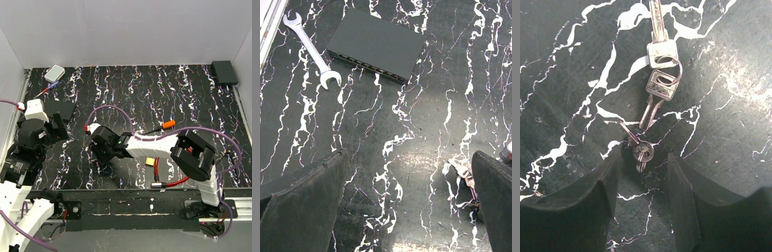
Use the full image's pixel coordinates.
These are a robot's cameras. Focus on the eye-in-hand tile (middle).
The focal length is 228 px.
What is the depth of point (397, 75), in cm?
40.3
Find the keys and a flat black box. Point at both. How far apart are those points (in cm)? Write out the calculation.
Keys: at (462, 172), depth ≈ 39.2 cm
Flat black box: at (375, 44), depth ≈ 41.4 cm
Difference in the image plane ≈ 27.6 cm
Depth difference = 41.4 - 39.2 = 2.2 cm
Total distance = √(difference in the image plane² + depth difference²) = √(27.6² + 2.2²) = 27.7 cm
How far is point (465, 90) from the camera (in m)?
0.437
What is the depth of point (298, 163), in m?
0.371
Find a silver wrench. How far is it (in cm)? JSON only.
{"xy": [312, 50], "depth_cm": 42.2}
